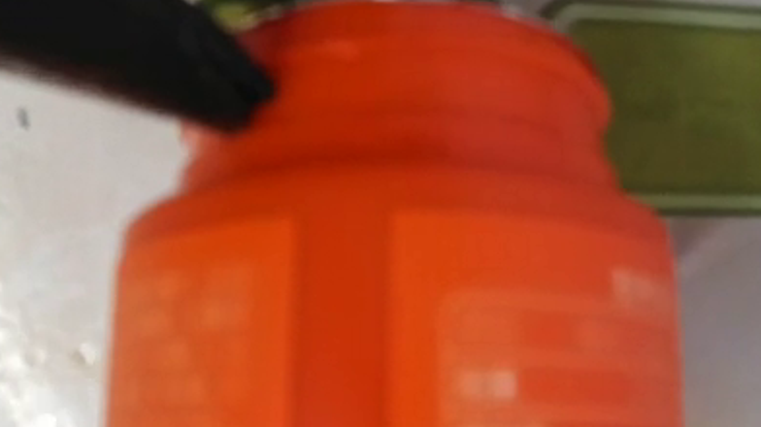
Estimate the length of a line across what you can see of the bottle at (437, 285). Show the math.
Actual span ≈ 4.7 cm
Edges: (119, 285), (672, 285)
Span in pixels = 672 - 119 = 553 px
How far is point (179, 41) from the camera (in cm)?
6.6
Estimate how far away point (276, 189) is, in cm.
7.4
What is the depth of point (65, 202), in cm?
14.3
